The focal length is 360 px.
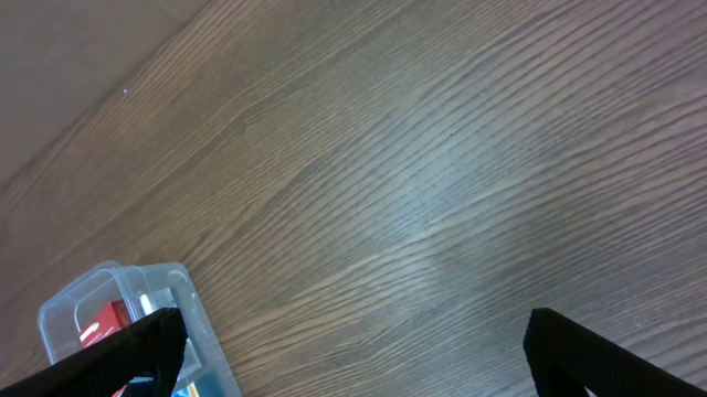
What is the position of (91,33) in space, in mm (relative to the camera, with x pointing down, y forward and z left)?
(-190, 411, 301)

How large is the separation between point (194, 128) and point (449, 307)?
1.208ft

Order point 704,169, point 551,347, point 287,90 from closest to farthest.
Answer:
point 551,347 < point 704,169 < point 287,90

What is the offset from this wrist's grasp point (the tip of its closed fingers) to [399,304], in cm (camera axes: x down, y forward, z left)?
(7.5, 27.1, -5.0)

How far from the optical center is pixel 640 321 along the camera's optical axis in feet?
0.98

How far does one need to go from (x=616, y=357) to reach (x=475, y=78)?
1.071 feet

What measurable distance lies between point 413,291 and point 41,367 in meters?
0.57

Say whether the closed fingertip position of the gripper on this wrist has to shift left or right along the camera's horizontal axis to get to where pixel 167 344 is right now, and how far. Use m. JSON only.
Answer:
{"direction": "left", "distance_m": 0.045}

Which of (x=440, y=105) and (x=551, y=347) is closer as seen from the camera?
(x=551, y=347)

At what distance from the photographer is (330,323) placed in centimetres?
38.9

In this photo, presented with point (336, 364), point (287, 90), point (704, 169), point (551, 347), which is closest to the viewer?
point (551, 347)

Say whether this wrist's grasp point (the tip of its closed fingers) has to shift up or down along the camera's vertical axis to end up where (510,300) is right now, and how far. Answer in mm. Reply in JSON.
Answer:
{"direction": "down", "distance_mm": 62}

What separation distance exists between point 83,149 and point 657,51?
68.7 cm

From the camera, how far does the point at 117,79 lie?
1.607 ft

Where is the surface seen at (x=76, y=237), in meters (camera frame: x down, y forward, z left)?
(0.059, 0.516, 0.398)

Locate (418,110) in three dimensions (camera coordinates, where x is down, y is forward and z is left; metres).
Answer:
(-0.088, 0.365, -0.069)

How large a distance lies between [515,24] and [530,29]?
0.01m

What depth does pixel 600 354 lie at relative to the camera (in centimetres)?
6.6

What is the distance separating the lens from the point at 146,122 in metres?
0.48

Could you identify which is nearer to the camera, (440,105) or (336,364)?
(440,105)

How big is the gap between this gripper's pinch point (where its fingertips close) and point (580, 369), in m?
0.05

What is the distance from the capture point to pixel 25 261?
1.803ft

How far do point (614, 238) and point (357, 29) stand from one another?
32.2 cm

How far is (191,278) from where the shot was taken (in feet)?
1.48

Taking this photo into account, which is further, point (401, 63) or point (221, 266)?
point (221, 266)

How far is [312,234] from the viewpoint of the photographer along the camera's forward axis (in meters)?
0.40

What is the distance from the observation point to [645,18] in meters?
0.30
